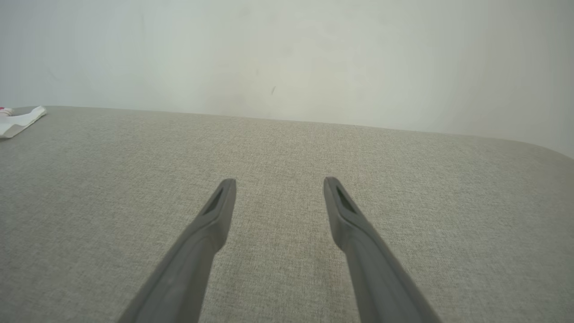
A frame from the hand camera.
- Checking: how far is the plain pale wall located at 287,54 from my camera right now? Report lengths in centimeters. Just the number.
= 41.7
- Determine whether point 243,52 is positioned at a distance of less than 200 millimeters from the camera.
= No
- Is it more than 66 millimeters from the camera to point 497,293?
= Yes
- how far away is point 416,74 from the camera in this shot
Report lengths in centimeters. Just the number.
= 40.0
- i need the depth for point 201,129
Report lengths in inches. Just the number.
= 11.3
